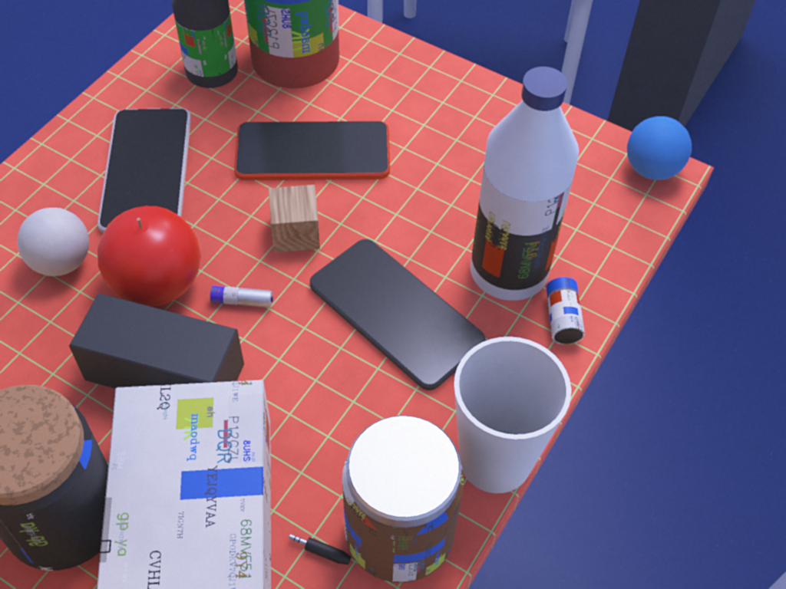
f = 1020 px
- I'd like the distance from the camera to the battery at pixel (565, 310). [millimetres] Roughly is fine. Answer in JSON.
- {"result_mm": 817}
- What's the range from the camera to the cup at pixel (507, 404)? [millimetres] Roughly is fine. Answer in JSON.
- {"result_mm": 754}
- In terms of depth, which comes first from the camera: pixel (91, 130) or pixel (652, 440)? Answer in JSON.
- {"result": "pixel (91, 130)"}
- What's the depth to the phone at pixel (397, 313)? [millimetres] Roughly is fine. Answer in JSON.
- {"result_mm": 834}
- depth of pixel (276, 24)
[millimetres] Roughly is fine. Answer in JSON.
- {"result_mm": 927}
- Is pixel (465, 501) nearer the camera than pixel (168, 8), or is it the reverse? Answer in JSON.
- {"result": "pixel (465, 501)"}
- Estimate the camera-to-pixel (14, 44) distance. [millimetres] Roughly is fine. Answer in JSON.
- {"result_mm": 2309}
